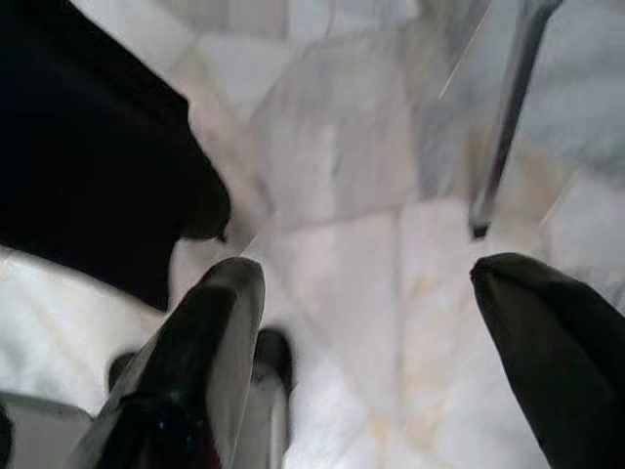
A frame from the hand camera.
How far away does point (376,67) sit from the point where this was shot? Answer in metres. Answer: 0.678 metres.
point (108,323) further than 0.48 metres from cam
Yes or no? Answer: Yes.
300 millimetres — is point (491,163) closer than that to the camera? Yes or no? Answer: No.
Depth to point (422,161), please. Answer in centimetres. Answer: 65.6 centimetres.
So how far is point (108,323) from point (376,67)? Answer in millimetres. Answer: 621 millimetres.
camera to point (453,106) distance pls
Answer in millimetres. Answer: 663 millimetres.
